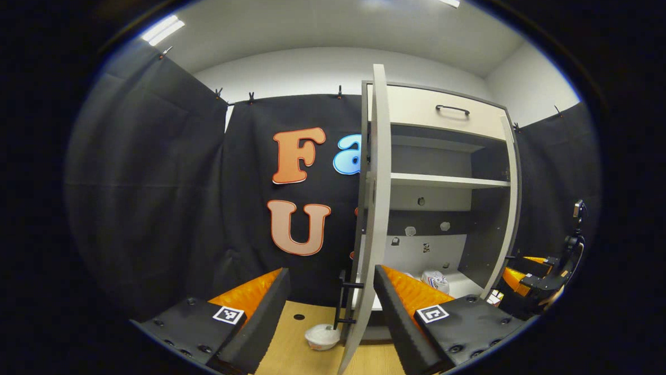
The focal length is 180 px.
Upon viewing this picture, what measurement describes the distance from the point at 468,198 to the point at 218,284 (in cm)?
129.9

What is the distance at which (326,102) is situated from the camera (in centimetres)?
88.8

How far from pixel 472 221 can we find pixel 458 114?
1.734 feet

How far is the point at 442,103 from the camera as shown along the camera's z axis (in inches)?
16.64

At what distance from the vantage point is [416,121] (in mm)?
438

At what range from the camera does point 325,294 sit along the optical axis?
0.864 meters

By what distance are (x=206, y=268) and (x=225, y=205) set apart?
1.261 ft

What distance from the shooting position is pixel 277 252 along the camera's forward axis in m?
0.881

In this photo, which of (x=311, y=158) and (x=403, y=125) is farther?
(x=311, y=158)

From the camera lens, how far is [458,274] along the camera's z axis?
0.595 m

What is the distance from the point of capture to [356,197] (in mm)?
846

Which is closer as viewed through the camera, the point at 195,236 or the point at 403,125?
the point at 403,125

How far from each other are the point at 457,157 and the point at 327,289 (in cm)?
102.4

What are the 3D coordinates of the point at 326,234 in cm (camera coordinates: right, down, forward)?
(-3.0, 26.4, 85.7)

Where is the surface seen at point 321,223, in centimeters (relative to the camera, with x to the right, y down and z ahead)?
(-5.4, 19.9, 85.6)

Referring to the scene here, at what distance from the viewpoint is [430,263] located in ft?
2.246

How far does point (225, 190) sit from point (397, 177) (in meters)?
0.805

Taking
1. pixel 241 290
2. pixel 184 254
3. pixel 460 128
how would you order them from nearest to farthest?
pixel 241 290 → pixel 460 128 → pixel 184 254

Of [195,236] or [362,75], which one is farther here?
[362,75]

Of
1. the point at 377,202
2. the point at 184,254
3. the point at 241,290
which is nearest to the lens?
the point at 241,290

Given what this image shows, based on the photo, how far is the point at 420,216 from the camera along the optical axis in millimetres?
694

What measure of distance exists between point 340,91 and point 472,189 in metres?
0.945

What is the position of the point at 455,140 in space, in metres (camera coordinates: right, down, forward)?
(0.440, -0.189, 0.516)
